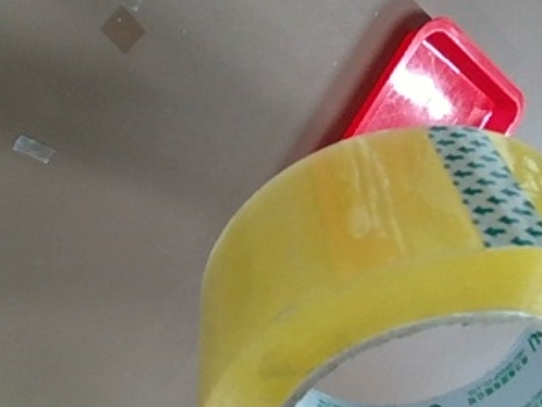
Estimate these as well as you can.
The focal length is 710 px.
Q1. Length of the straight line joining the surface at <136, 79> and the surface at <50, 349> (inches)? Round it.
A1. approx 10 in

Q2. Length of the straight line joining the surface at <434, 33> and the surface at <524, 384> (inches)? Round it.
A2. approx 23 in

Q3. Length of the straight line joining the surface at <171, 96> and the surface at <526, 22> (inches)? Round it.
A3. approx 19 in

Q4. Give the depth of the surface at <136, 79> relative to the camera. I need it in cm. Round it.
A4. Approximately 56 cm.

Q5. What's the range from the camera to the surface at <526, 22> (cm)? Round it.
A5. About 84 cm from the camera.

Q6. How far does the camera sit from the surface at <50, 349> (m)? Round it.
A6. The camera is 0.65 m from the surface at <50, 349>.

